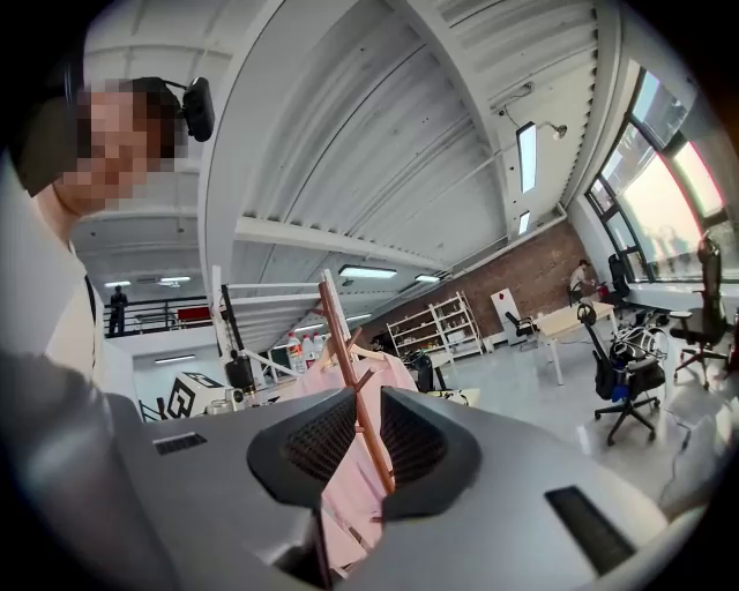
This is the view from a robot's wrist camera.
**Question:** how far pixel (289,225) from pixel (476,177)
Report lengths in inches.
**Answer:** about 93.1 inches

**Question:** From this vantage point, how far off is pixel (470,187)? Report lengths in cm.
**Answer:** about 194.6 centimetres

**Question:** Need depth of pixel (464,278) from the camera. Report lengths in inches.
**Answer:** about 188.5 inches

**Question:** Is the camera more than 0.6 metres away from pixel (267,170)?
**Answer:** yep

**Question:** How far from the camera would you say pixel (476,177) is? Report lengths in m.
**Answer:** about 1.766 metres

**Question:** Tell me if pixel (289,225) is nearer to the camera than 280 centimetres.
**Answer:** yep

